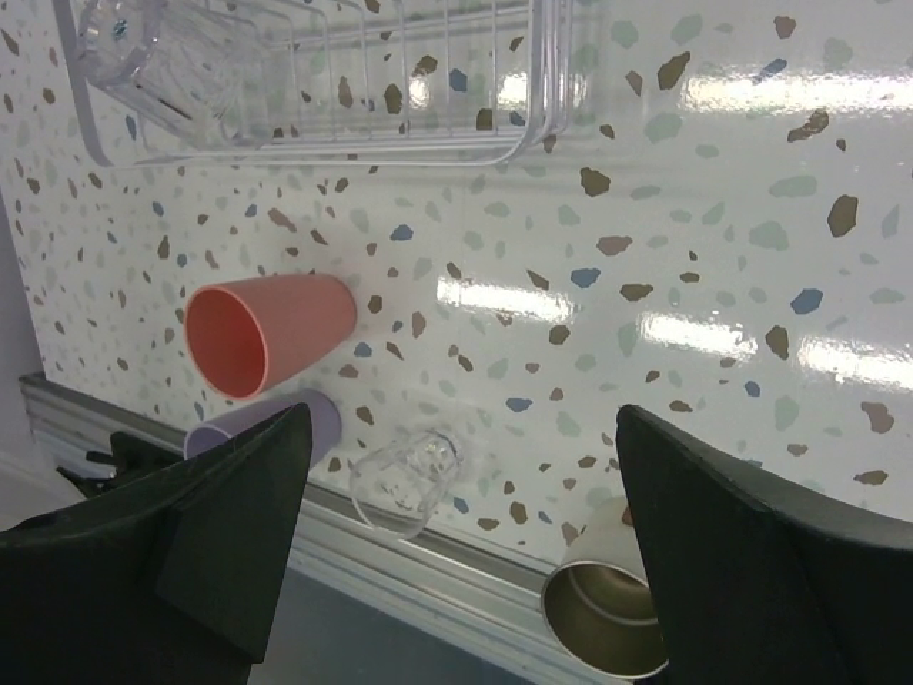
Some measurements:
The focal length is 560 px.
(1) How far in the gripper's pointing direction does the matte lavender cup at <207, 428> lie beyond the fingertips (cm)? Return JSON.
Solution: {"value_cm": 14}
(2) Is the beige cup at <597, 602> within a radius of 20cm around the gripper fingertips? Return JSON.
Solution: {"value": false}
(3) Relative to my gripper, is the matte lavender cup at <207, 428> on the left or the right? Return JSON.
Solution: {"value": "left"}
